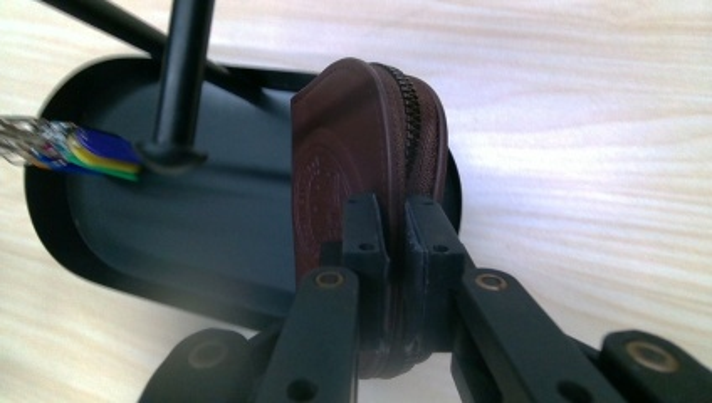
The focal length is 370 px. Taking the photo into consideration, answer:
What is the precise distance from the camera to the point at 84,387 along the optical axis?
10.62 inches

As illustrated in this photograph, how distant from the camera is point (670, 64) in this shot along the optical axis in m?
0.195

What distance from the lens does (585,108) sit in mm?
204

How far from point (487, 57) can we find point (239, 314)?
0.224 meters

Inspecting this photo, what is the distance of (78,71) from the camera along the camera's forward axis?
0.796 ft

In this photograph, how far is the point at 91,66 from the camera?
0.243 meters

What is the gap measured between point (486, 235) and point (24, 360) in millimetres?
356

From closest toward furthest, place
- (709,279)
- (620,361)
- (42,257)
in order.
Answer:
(620,361), (709,279), (42,257)

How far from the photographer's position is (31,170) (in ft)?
0.828

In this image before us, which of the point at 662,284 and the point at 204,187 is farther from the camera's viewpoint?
the point at 204,187

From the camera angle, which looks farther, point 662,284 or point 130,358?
point 130,358

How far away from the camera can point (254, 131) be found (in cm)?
24.4

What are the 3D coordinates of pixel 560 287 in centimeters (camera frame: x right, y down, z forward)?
(11.5, 4.9, 20.4)

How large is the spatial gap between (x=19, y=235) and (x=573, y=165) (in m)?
0.401

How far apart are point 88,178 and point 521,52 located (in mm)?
314

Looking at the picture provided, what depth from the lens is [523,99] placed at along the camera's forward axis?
211mm

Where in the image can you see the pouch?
(370, 168)

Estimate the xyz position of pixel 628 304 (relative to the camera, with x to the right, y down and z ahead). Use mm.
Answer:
(148, 56, 197)
